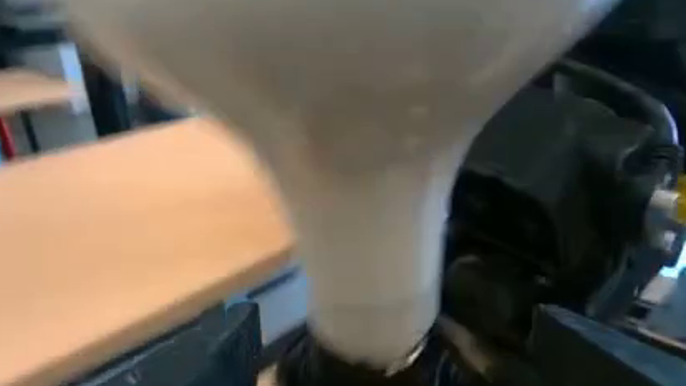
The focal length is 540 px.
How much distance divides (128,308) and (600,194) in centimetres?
53.1

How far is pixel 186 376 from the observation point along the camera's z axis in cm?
7.0

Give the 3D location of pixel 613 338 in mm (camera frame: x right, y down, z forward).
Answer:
(43, 23, 83)

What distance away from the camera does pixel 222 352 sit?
0.267ft

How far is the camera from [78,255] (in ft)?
2.274

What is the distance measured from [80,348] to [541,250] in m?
0.483

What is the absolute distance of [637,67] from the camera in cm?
20.0

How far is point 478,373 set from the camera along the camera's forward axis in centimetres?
16.8

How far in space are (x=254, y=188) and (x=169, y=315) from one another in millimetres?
415

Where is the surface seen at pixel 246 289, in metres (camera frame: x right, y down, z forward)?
(-0.116, 0.115, 0.631)

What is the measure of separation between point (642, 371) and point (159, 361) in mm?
67

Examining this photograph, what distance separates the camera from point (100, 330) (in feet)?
1.741

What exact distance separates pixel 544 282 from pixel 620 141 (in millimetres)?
48

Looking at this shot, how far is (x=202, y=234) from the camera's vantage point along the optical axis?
75.8 cm

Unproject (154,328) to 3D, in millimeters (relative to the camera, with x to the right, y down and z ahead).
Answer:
(-198, 143, 551)

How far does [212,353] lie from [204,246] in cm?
66.7

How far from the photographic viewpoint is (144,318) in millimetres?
553

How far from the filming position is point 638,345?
79 millimetres
